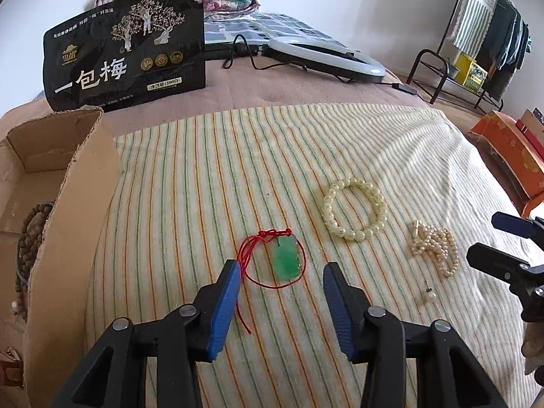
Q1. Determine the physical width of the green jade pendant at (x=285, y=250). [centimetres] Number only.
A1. 1.8

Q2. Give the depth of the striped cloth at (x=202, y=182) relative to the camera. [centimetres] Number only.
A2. 17.2

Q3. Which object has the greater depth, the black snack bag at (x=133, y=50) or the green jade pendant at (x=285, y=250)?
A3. black snack bag

